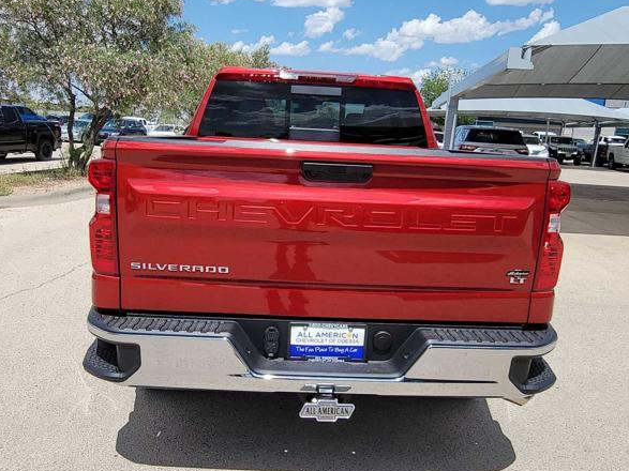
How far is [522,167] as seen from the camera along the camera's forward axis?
2.54 metres

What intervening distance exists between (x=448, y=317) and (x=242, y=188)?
3.90ft

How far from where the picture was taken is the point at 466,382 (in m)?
2.65

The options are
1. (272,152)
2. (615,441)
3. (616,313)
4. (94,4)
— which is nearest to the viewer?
(272,152)

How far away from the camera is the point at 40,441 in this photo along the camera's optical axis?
10.2 feet

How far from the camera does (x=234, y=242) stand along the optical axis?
253cm

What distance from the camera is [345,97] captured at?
4173 mm

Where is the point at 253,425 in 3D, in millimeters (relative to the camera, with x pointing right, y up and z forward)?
(-381, -1184, 3391)

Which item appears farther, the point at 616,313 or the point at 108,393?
the point at 616,313

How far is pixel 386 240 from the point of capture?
2564 mm

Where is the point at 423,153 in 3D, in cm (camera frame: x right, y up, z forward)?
(52, 39, 260)

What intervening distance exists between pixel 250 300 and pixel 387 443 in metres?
1.37

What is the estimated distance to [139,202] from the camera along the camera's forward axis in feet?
8.14

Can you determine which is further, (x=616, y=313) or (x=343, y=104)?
(x=616, y=313)

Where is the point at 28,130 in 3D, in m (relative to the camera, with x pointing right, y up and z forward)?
(-10.03, 3.70, 18.80)

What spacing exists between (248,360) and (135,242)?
0.77 m

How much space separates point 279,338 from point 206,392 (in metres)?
1.37

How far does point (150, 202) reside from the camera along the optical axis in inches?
97.6

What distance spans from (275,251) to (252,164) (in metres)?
0.42

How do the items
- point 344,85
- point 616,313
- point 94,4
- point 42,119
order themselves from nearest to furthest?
point 344,85 → point 616,313 → point 94,4 → point 42,119

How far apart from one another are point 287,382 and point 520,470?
59.4 inches

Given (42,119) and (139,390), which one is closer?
(139,390)

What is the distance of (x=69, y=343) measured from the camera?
14.5ft
